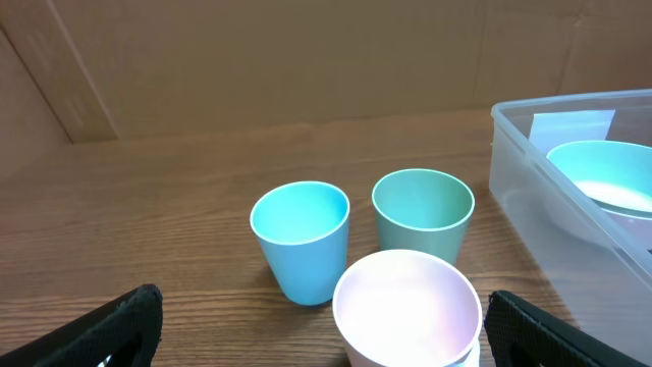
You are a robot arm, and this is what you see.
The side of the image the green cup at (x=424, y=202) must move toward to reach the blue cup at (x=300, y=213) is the left.
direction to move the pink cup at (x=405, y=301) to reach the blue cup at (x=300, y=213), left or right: left
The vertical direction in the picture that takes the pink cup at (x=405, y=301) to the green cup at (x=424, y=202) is up.
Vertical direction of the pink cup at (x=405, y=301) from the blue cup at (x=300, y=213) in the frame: down
